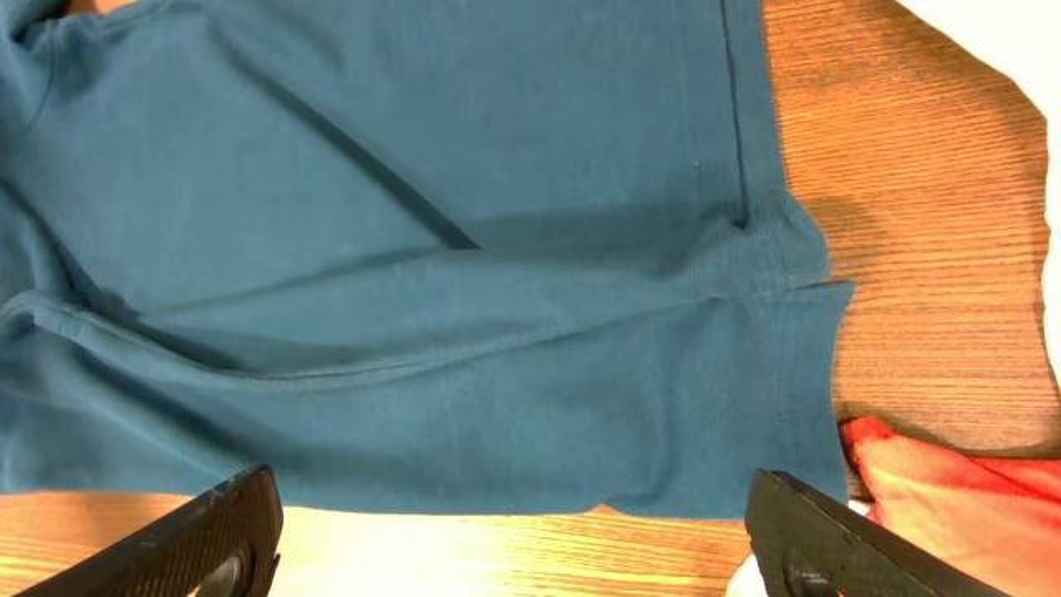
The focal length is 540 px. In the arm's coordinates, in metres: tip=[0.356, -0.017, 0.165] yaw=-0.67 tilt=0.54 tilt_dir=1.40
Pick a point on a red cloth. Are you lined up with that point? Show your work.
Red cloth: at (970, 506)
Where the gripper would land: (626, 384)
Gap right in the image ≈ 0.135 m
Gap up in the image ≈ -0.041 m
Image right, in the arm's axes = (cos(yaw), sin(yaw)) = (cos(-0.67), sin(-0.67)) = (0.784, -0.621)
Image up, in the arm's axes = (-sin(yaw), cos(yaw)) = (0.621, 0.784)
Move = gap right × image right + gap up × image up = 0.135 × (0.784, -0.621) + (-0.041) × (0.621, 0.784) = (0.080, -0.116) m
Goal = tip + move = (0.356, -0.017) + (0.080, -0.116) = (0.436, -0.133) m
Length of the move = √(0.080² + (-0.116)²) = 0.141 m
Lined up (within 0.02 m)? 0.141 ≥ 0.02, so no
